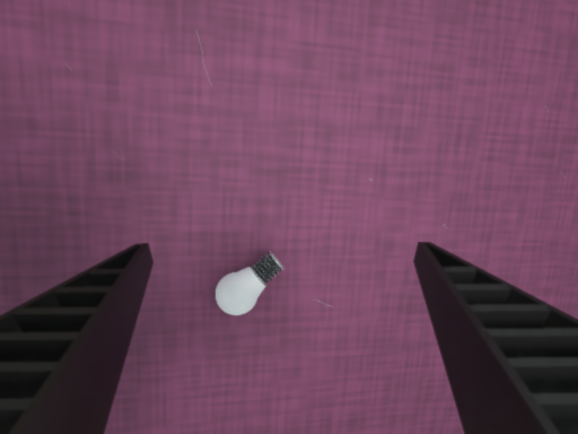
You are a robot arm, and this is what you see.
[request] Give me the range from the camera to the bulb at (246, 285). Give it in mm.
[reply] approx. 251 millimetres
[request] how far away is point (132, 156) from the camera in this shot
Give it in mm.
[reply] approx. 245 millimetres
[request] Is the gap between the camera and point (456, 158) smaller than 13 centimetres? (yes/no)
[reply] no
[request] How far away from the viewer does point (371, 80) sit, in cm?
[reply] approx. 27 centimetres
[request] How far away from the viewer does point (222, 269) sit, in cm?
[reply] approx. 27 centimetres
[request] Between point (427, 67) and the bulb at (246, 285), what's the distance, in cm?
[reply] approx. 20 centimetres
